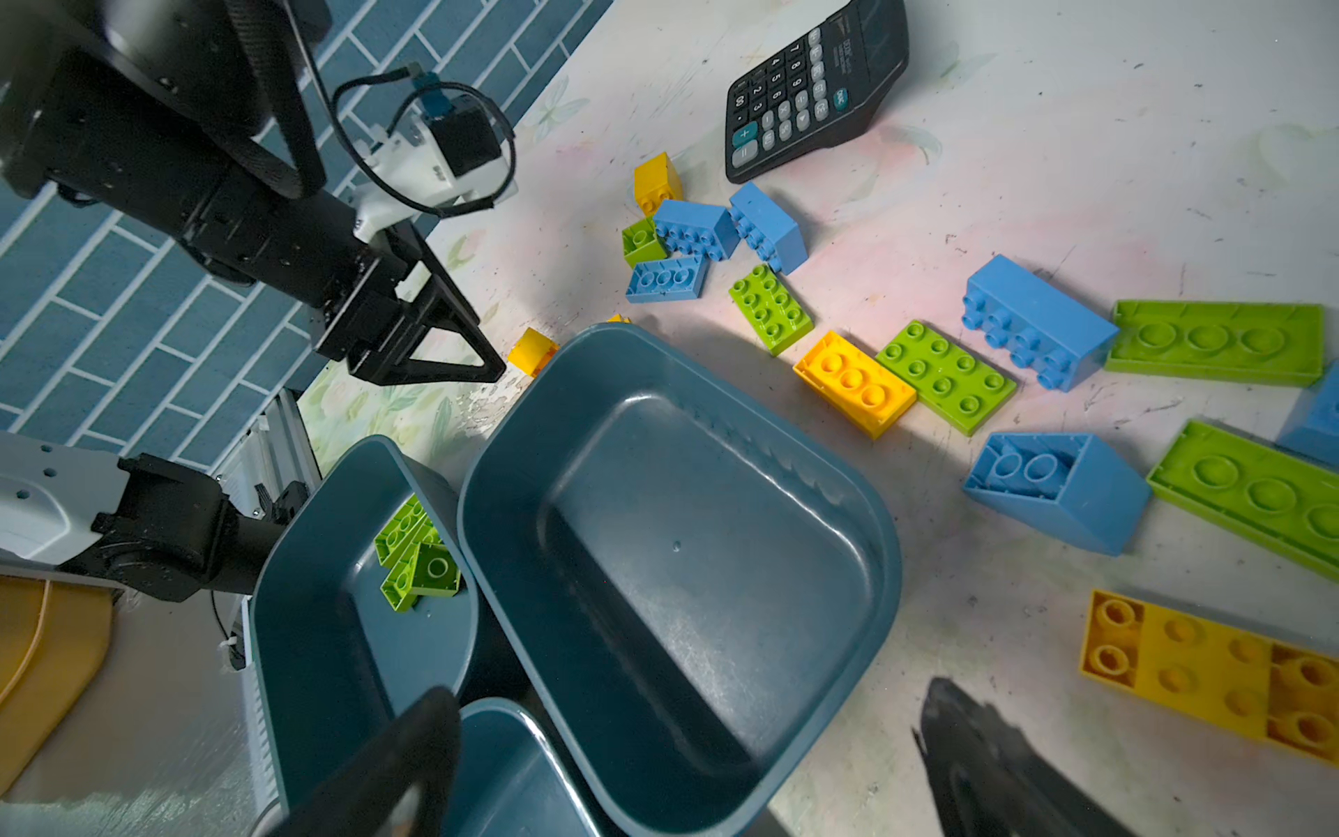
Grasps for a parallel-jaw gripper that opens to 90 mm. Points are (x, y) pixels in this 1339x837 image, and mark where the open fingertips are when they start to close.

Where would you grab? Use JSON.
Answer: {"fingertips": [[816, 416], [918, 312]]}

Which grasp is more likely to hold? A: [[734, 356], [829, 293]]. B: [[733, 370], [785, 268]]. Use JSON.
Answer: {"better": "A", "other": "blocked"}

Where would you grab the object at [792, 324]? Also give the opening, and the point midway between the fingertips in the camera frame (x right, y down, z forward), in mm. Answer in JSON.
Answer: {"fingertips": [[736, 335], [802, 287]], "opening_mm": 53, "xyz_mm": [63, -81, 326]}

